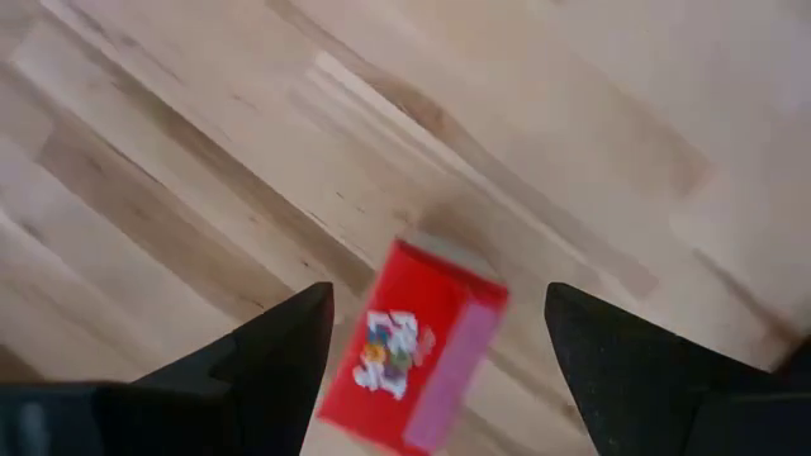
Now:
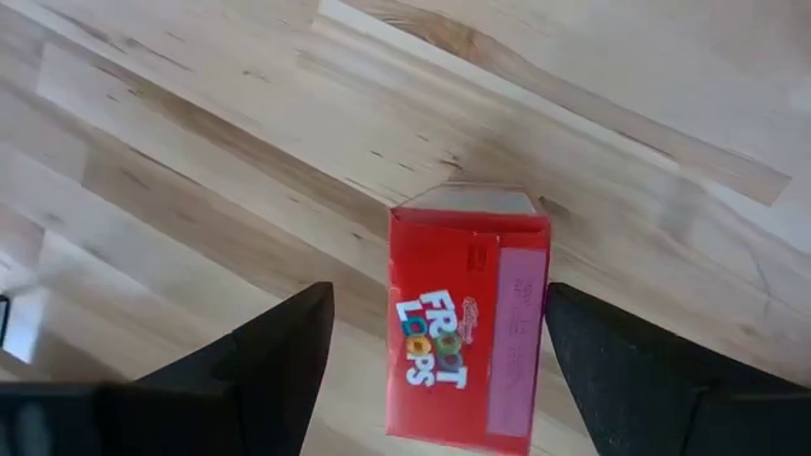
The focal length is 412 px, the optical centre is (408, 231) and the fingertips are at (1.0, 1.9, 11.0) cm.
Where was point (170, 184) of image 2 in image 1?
[133, 180]
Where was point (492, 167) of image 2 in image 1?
[437, 228]
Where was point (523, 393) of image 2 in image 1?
[441, 417]
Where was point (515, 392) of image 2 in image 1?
[435, 414]
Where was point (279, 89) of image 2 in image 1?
[263, 119]
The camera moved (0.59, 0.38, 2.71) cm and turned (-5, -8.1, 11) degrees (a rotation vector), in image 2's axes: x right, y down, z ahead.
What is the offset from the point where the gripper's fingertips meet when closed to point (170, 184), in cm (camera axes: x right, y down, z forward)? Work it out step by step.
Same point in image 1: (133, 180)
Lens distortion: small
Without the rotation = (133, 180) rotated by (5, 8.1, -11) degrees = (201, 193)
Disparity in x = 201 − 170 = 31 px
Pixels from centre = 201 − 408 = -207 px
Depth = (focal length × move right − pixels from centre × move ahead) ÷ disparity = (412 × 0.59 − (-207) × 2.71) ÷ 31 = (243.08 − (-560.97)) ÷ 31 = 804.05 ÷ 31 = 25.9 cm
Right of the camera = (x − centre x) × depth ÷ focal length = (170 − 408) × 25.9 ÷ 412 = -15.0 cm
Down from the camera = (y − centre y) × depth ÷ focal length = (184 − 231) × 25.9 ÷ 412 = -3.0 cm
Offset = (right, down, depth) − fingertips = (-15.0, -3.0, 25.9) − (1.0, 1.9, 11.0) = (-16.0, -4.9, 14.9) cm
Is that point where the fingertips would close? no
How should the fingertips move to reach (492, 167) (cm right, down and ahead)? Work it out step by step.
Same point in image 1: (437, 228)
Lens distortion: small
Without the rotation = (437, 228) rotated by (5, 8.1, -11) degrees = (492, 180)
Disparity in y = 180 − 167 = 13 px
Pixels from centre = 180 − 231 = -51 px
Depth = (focal length × move down − pixels from centre × move ahead) ÷ disparity = (412 × 0.38 − (-51) × 2.71) ÷ 13 = (156.56 − (-138.21)) ÷ 13 = 294.77 ÷ 13 = 22.7 cm
Right of the camera = (x − centre x) × depth ÷ focal length = (492 − 408) × 22.7 ÷ 412 = 4.6 cm
Down from the camera = (y − centre y) × depth ÷ focal length = (167 − 231) × 22.7 ÷ 412 = -3.5 cm
Offset = (right, down, depth) − fingertips = (4.6, -3.5, 22.7) − (1.0, 1.9, 11.0) = (3.6, -5.4, 11.7) cm
Is that point where the fingertips would close? no
